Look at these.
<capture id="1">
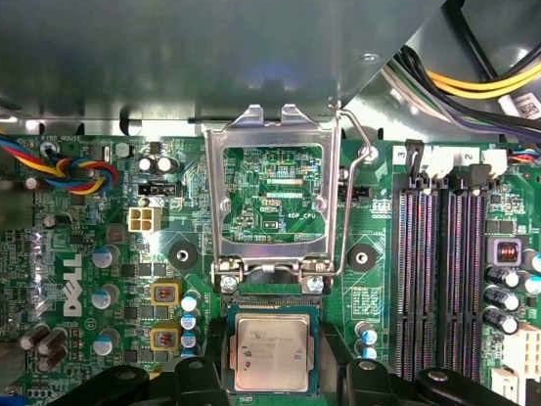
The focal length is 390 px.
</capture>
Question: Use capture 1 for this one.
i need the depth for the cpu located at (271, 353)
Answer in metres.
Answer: Approximately 0.156 meters

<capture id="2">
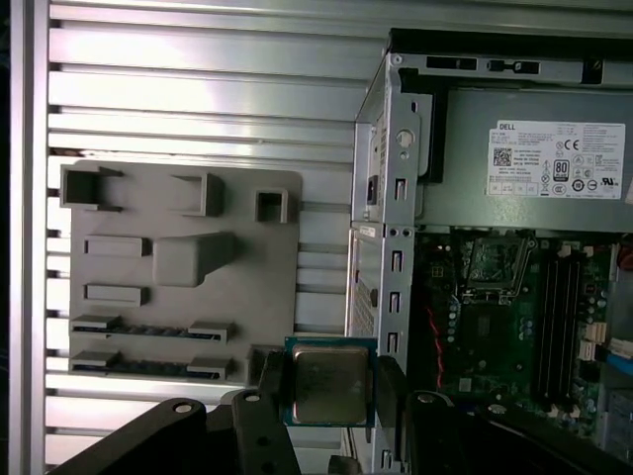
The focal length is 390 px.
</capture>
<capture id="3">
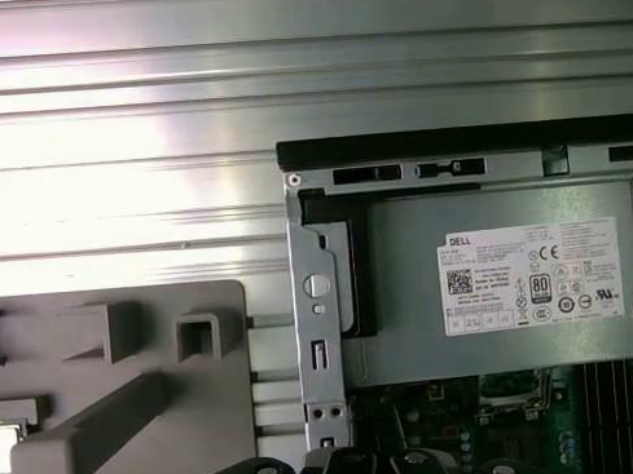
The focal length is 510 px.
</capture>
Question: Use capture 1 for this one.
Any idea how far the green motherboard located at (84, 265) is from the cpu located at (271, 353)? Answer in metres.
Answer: Approximately 0.086 meters

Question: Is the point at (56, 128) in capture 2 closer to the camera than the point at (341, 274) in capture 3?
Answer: No

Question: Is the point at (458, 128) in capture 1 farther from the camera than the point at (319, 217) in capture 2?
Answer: No

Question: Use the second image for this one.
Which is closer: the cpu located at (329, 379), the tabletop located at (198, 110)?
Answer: The cpu

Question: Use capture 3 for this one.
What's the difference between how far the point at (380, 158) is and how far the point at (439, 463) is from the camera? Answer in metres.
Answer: Approximately 0.093 meters

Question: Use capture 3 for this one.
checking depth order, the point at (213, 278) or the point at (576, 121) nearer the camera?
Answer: The point at (576, 121)

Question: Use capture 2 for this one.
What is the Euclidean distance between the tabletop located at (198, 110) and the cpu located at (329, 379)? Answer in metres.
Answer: Approximately 0.306 meters

